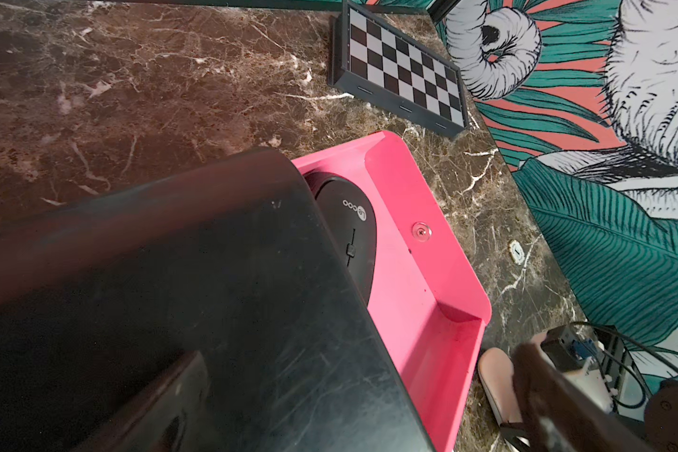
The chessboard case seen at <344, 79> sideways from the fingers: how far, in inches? Left: 0.6 in.
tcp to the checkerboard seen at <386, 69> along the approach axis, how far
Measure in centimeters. Approx. 41.8 cm.
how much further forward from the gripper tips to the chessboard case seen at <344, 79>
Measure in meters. Approx. 0.374 m.
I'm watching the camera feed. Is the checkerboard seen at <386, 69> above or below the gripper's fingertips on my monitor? Above.
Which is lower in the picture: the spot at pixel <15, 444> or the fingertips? The spot at pixel <15, 444>.
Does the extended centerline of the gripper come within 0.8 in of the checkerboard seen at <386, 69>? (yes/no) No.
